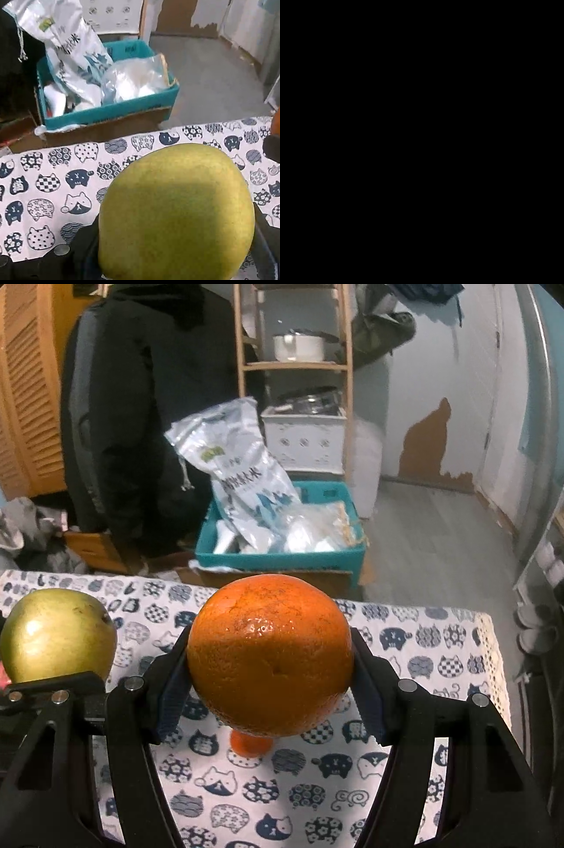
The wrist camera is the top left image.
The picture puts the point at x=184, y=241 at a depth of 7.1 cm.
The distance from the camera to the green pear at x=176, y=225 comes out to 7.3 cm.
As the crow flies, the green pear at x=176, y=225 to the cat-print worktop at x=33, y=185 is 31.9 cm.
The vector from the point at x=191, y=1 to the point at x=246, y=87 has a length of 79.3 cm.
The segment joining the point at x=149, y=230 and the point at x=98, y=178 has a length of 30.5 cm.
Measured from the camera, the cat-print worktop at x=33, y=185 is 33.0 cm away.
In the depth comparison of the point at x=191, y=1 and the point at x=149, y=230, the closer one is the point at x=149, y=230.
